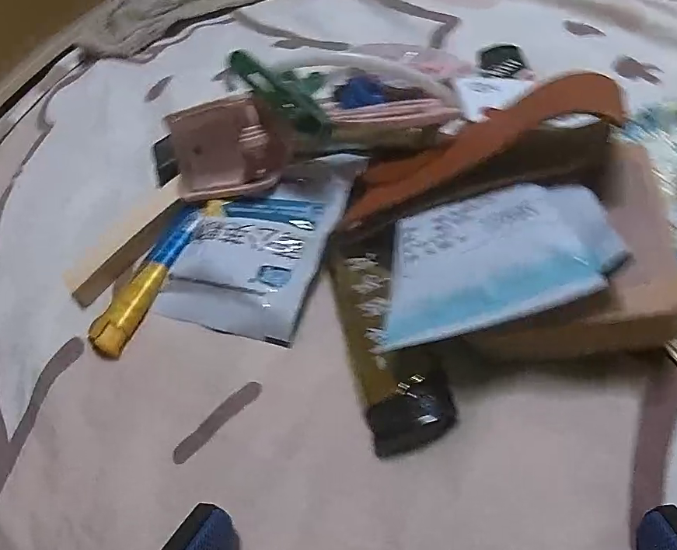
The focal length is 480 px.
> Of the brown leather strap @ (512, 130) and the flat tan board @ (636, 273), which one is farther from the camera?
I'd go with the brown leather strap.
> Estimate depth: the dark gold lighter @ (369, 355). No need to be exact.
Its depth is about 0.14 meters.
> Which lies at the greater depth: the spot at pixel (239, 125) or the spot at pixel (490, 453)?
It would be the spot at pixel (239, 125).
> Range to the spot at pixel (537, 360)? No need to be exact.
Depth: 0.12 meters.
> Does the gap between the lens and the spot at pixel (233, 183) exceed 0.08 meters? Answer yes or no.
yes
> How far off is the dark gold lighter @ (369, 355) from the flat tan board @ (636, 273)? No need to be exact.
Close to 0.08 meters.
